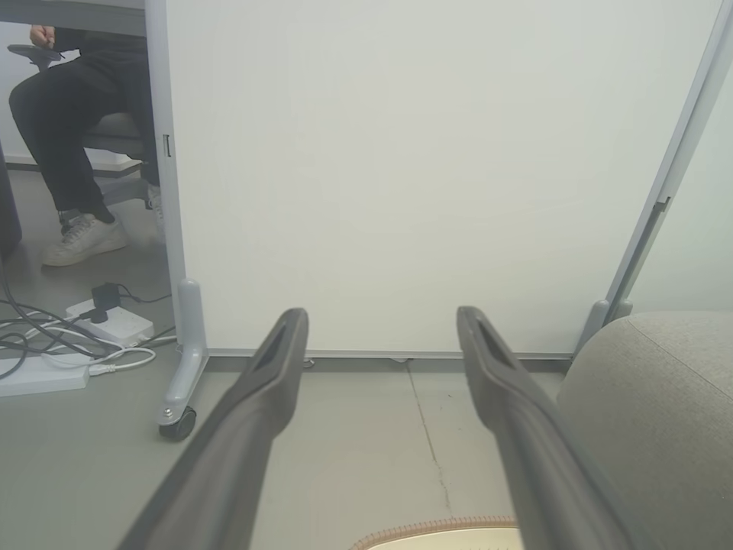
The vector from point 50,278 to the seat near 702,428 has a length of 156 centimetres.
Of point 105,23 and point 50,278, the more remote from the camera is point 50,278.
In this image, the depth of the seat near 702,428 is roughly 43 centimetres.
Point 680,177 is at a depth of 75 centimetres.
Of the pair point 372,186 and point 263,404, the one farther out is point 372,186.
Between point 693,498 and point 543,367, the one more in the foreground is point 693,498.
